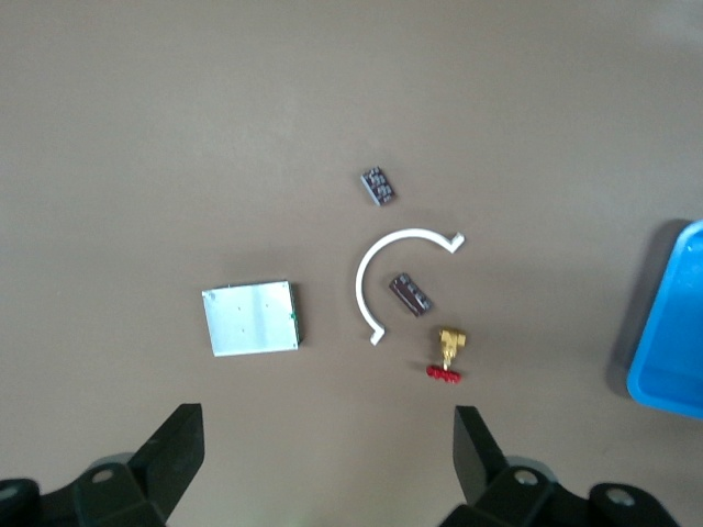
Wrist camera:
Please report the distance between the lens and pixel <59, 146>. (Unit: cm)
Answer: Roughly 63.5 cm
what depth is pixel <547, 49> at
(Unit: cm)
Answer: Roughly 55.6 cm
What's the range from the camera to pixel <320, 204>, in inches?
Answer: Roughly 24.2 in
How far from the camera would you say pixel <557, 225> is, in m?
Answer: Roughly 0.590 m
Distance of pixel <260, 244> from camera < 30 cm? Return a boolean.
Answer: False
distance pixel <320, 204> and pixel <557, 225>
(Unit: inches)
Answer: Roughly 13.2 in
